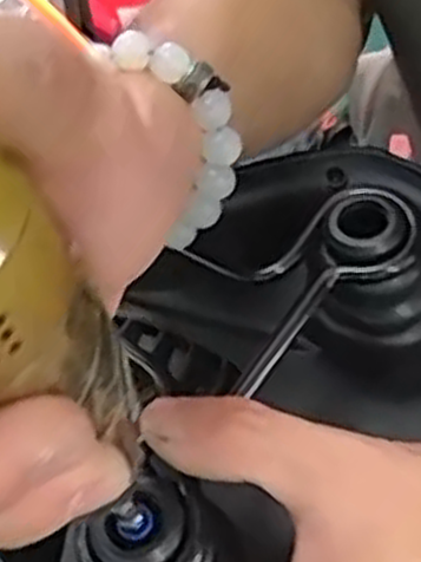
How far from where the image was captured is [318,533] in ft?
0.872

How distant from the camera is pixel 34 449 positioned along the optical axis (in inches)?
6.37

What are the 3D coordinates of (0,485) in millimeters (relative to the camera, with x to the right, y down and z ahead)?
(-36, 34, 159)

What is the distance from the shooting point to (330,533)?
0.866 ft

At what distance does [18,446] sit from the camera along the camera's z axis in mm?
161

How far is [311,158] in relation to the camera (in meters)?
0.372

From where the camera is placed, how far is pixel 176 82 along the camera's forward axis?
263mm

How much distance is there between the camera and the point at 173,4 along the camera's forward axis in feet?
1.100

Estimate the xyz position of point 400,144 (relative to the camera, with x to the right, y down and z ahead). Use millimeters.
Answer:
(105, -76, 520)

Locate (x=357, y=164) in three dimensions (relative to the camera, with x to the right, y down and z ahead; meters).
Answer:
(0.058, -0.047, 0.372)

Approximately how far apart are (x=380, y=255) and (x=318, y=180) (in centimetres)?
7.2

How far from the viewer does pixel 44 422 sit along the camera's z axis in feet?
0.539

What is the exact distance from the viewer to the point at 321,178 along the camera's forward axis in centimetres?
37.1

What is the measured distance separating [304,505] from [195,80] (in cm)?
12.1
